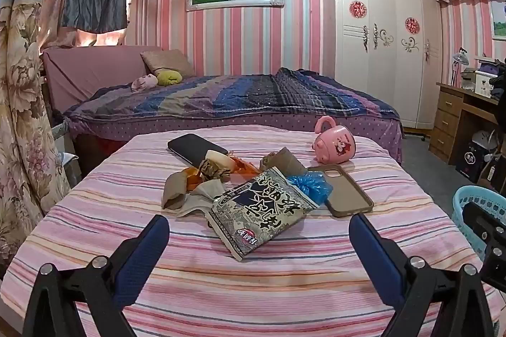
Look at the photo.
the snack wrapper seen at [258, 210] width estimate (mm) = 119
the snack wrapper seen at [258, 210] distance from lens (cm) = 26.4
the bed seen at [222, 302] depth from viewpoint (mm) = 179
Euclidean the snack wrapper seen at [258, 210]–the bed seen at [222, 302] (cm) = 12.0
